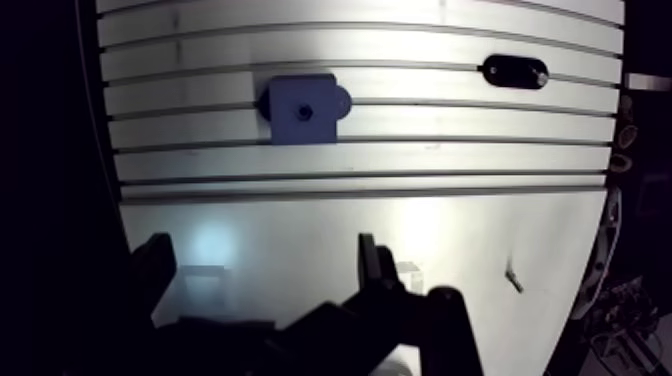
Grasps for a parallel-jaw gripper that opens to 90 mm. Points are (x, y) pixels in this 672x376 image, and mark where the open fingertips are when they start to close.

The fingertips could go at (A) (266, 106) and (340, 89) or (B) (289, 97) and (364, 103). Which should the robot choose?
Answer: A

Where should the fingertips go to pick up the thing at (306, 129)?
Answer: [[266, 108], [342, 107]]

